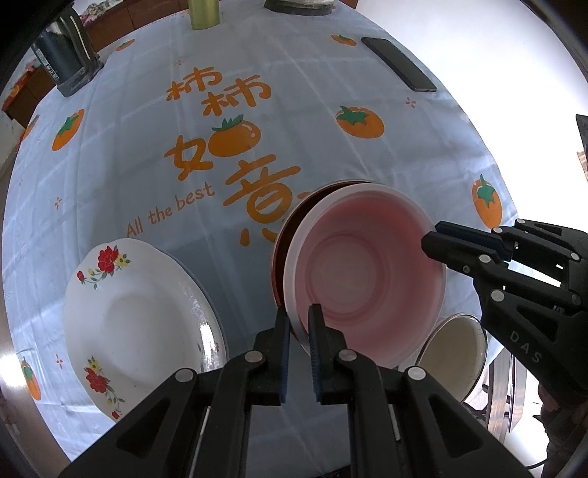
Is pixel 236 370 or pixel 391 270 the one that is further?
pixel 391 270

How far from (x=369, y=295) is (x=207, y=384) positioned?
14.0 centimetres

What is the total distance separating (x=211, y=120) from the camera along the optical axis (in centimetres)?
21.1

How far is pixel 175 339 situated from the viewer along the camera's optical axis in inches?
6.35

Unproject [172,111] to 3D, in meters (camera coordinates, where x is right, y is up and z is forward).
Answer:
(-0.154, 0.175, 0.209)

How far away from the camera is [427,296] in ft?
0.46

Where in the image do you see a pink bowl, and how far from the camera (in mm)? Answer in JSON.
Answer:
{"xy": [367, 272], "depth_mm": 172}

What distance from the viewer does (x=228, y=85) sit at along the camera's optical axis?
0.22 meters

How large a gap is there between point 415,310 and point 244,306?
139 millimetres

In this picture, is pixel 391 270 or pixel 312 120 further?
pixel 312 120

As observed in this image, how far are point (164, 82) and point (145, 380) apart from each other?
14.84 inches

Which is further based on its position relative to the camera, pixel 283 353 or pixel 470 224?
pixel 470 224

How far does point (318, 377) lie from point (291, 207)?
0.16 m

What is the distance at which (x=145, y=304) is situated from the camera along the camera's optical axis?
6.37 inches

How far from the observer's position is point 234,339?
183 millimetres

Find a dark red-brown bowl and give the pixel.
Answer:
(290,235)

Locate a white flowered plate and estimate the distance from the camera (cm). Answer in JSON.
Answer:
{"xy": [139, 324], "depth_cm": 16.0}

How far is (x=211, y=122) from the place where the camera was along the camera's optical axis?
211 mm

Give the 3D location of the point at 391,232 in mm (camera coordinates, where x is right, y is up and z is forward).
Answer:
(70, 15, 156)

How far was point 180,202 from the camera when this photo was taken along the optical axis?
195mm
